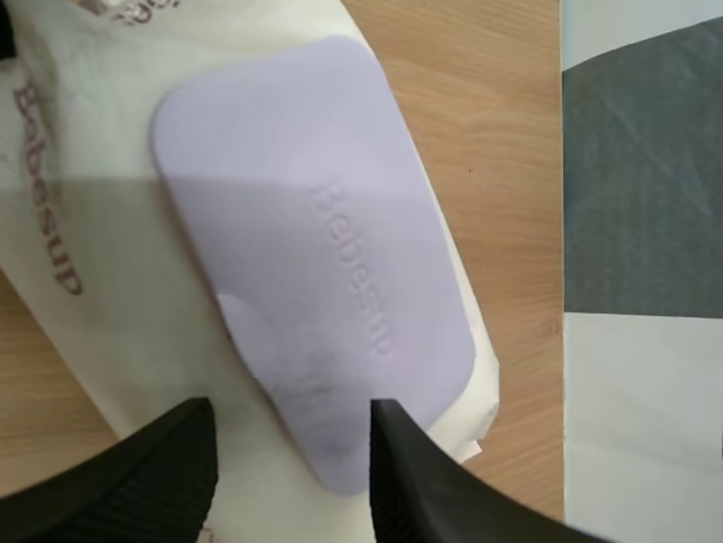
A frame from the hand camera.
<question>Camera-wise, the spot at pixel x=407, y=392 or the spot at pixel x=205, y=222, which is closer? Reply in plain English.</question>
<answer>It looks like the spot at pixel x=205, y=222 is nearer.</answer>
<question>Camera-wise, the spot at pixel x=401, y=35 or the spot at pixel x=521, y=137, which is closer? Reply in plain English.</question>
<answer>It looks like the spot at pixel x=401, y=35 is nearer.</answer>
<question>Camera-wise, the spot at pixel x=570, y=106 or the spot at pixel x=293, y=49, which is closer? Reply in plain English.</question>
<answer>It looks like the spot at pixel x=293, y=49 is nearer.</answer>
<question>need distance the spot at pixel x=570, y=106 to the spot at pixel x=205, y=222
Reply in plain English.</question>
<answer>~28.2 cm</answer>
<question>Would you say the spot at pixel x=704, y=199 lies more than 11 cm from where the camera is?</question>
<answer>yep</answer>
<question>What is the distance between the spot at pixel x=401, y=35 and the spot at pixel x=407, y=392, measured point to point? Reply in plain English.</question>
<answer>It comes to 18.2 cm.</answer>
